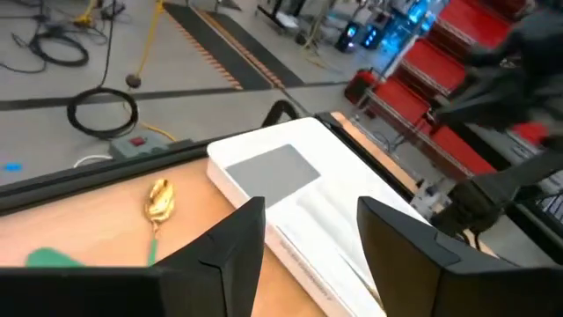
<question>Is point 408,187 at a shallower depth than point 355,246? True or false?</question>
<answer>False.</answer>
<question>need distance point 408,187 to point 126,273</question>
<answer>29 inches.</answer>
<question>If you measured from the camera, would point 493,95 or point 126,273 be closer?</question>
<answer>Point 126,273.</answer>
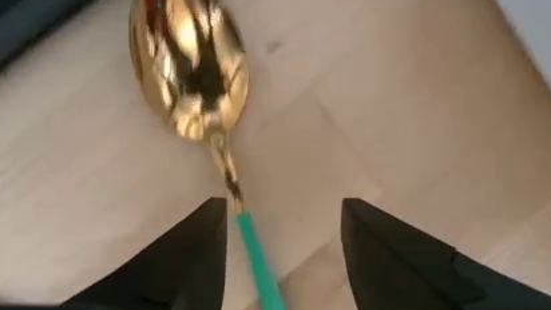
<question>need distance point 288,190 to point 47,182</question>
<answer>3 inches.</answer>
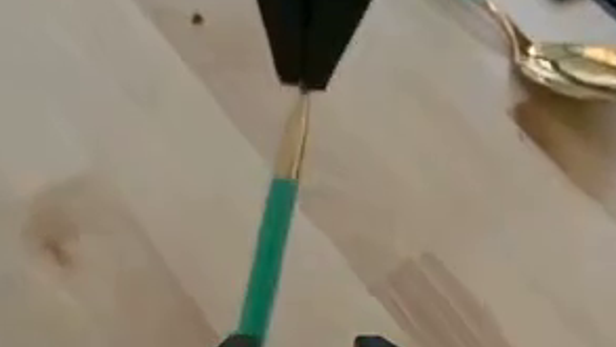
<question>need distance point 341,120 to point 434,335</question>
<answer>3 inches.</answer>
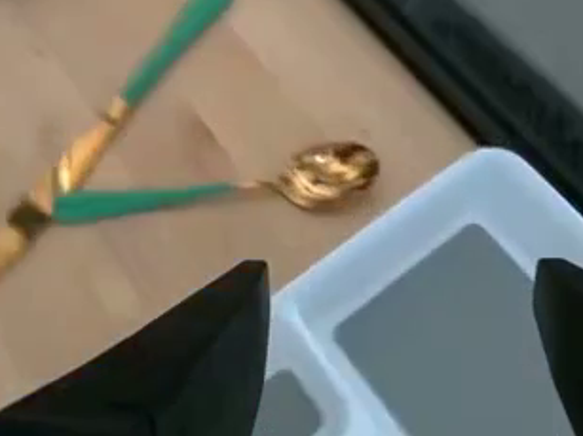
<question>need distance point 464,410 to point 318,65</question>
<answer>8 inches.</answer>
